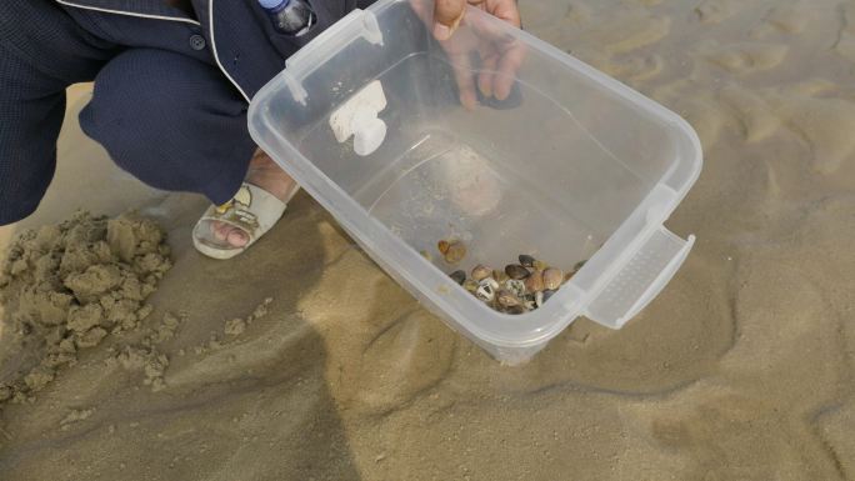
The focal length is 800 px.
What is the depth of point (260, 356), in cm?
108.4
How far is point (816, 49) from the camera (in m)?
1.35
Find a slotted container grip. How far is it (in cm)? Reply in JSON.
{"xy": [640, 279], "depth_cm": 91.0}
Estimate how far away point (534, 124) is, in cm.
119.3
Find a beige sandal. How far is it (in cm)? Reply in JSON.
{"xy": [241, 218], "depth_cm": 120.9}
